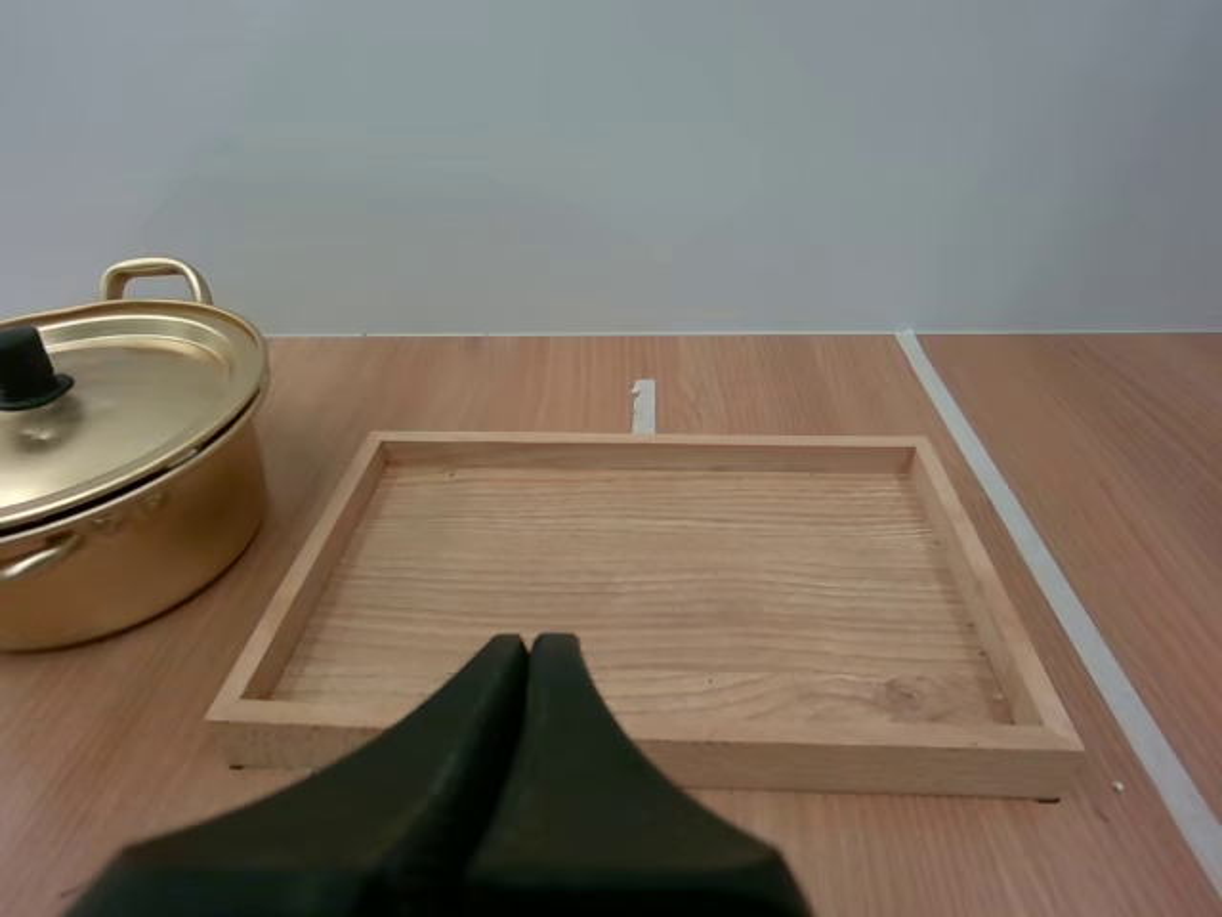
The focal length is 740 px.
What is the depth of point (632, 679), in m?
0.251
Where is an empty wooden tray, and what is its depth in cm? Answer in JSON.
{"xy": [650, 572], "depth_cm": 29.3}
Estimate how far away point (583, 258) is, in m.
0.450
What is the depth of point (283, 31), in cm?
37.7
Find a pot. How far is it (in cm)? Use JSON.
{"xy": [117, 480], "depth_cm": 24.2}
